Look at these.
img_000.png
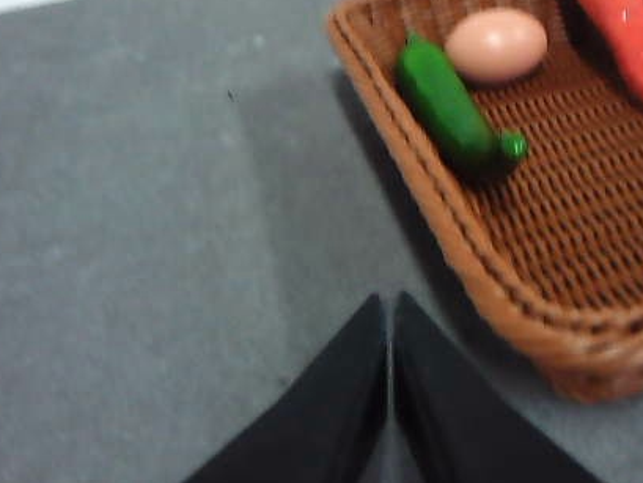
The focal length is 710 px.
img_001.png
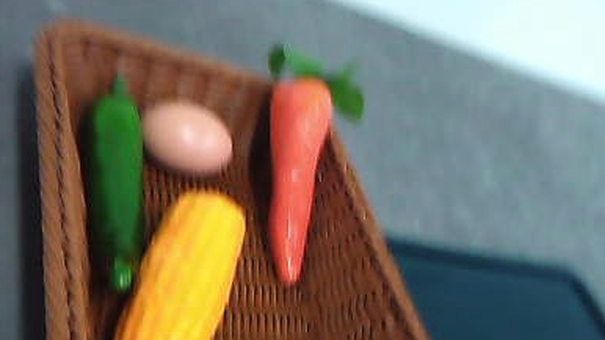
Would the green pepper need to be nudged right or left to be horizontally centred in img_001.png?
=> right
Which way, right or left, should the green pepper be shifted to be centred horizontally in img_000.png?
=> left
